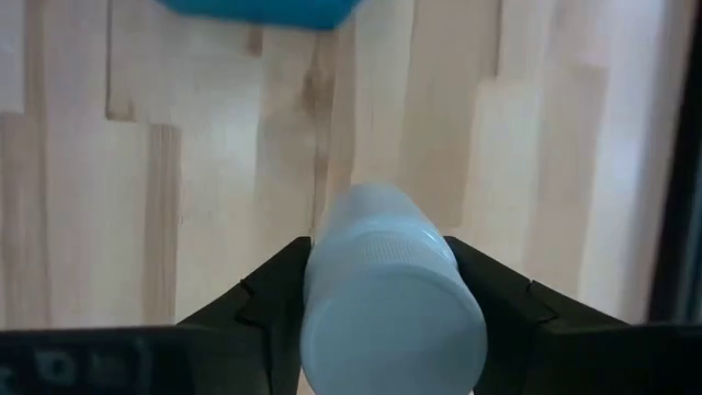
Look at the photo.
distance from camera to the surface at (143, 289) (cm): 21.5
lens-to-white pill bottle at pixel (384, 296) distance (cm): 6.5
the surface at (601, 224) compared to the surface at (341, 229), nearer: surface at (341, 229)
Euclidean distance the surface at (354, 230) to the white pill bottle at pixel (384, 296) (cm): 2.1
